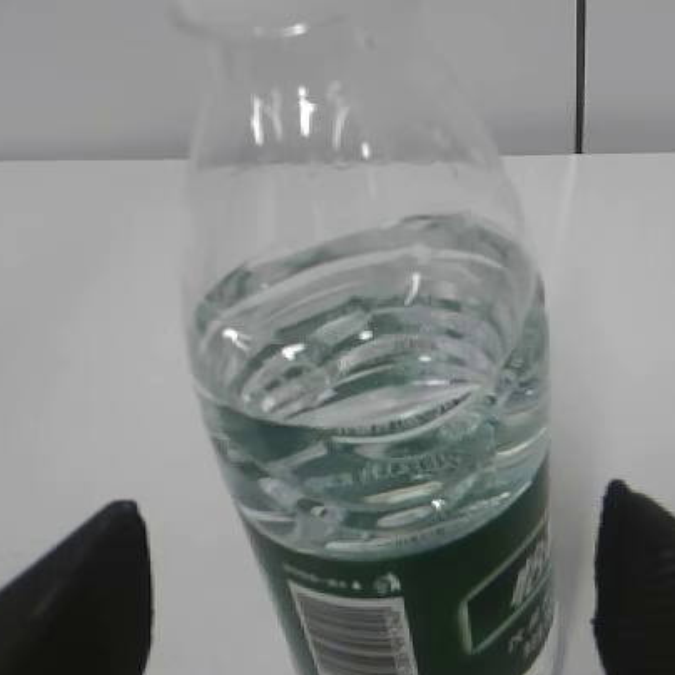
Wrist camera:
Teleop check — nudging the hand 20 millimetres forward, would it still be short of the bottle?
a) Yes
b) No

b

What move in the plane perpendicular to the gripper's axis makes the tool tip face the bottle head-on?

right 7 millimetres; up 10 millimetres

